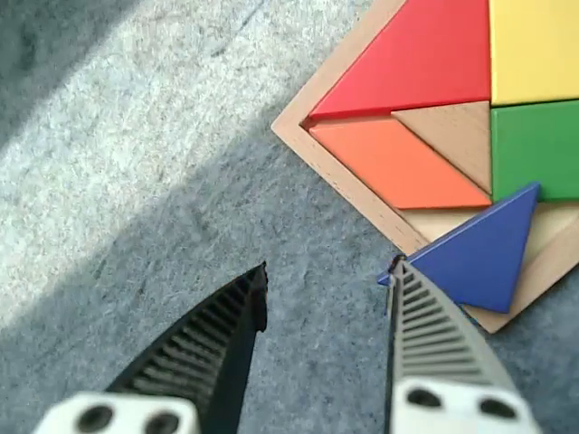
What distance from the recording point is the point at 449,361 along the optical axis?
0.273 feet

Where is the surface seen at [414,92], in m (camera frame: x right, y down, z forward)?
(0.048, -0.047, 0.156)

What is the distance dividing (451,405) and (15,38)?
270mm

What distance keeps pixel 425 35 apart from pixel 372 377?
138 millimetres

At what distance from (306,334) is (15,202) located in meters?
0.176

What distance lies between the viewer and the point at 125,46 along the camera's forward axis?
0.204 meters

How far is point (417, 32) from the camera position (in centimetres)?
15.5

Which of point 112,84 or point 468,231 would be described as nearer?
point 468,231

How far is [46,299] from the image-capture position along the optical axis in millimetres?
223

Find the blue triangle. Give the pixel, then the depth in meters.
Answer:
(479, 254), 0.145 meters

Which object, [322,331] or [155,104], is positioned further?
[155,104]

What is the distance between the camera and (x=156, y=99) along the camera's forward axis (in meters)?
0.199

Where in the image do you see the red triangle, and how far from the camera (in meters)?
(416,54), 0.155 meters

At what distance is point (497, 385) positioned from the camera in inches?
2.98

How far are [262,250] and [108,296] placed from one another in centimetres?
8.9

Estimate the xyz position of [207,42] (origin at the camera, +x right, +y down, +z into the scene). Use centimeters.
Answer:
(-3.8, -8.1, 19.0)

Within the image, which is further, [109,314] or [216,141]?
[109,314]

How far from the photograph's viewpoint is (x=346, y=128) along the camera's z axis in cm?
16.4

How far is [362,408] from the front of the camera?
17.4cm

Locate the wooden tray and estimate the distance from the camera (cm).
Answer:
(291, 125), 17.0 cm
